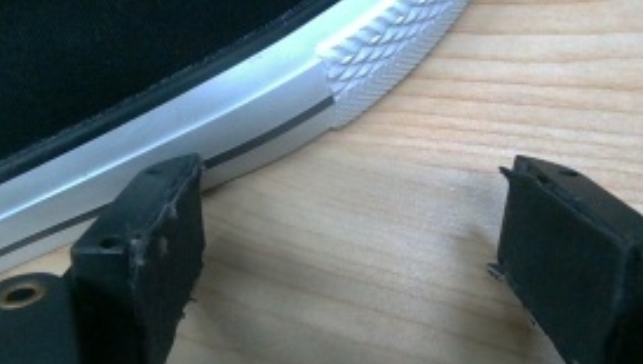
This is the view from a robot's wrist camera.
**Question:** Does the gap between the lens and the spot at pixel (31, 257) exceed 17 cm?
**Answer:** no

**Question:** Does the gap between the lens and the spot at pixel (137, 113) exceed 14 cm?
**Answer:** no

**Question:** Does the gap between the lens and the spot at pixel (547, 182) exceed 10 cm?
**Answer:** no

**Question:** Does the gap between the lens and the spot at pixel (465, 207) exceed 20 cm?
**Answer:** no

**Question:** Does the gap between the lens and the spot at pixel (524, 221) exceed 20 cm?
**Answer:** no

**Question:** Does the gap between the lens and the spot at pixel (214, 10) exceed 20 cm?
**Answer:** no

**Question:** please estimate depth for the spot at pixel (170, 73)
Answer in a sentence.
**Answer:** The spot at pixel (170, 73) is at a depth of 9.3 cm.

